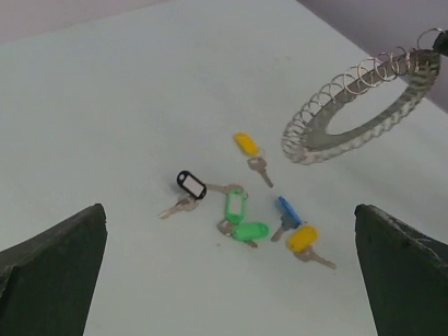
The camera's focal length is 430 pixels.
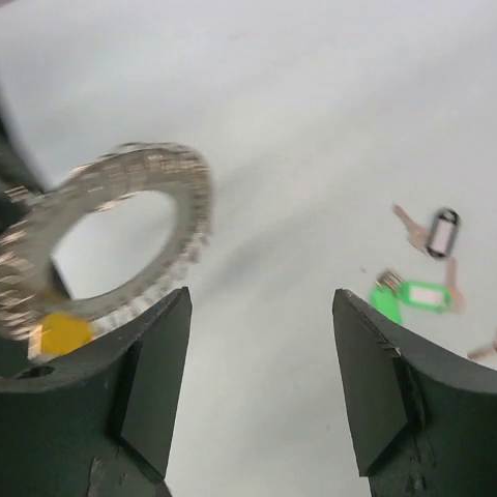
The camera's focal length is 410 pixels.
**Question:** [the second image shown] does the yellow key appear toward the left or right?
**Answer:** left

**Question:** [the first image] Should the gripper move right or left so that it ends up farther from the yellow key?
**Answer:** left

